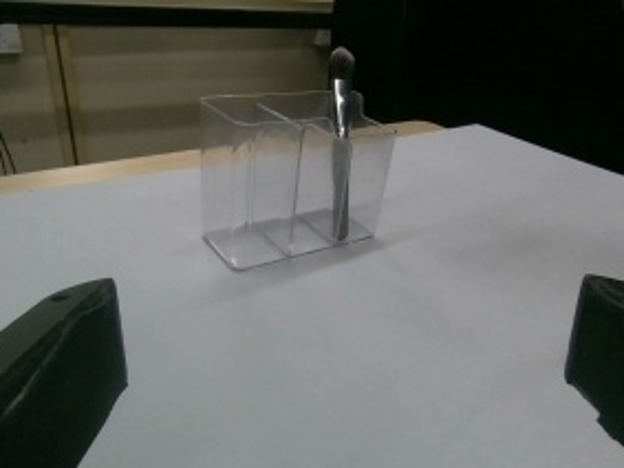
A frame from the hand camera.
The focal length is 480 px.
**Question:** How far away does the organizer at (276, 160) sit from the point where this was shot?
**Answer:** It's roughly 291 millimetres from the lens.

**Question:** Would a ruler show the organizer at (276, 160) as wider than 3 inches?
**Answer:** Yes

